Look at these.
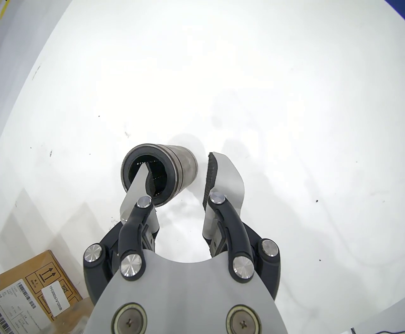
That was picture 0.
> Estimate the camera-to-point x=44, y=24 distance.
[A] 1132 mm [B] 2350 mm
[A] 1132 mm
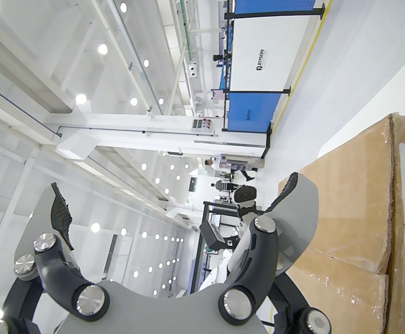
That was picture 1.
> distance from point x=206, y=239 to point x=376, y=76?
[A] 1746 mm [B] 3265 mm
[A] 1746 mm
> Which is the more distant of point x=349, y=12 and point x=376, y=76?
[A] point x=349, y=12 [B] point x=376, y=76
[A] point x=349, y=12
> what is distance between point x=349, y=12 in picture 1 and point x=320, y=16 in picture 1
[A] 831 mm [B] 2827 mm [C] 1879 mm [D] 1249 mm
[A] 831 mm
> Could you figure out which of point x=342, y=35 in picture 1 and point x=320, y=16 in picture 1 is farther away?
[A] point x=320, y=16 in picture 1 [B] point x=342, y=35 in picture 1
[A] point x=320, y=16 in picture 1
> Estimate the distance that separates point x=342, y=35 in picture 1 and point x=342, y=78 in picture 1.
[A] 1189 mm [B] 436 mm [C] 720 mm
[B] 436 mm
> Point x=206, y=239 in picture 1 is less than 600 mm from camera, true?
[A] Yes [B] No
[A] Yes
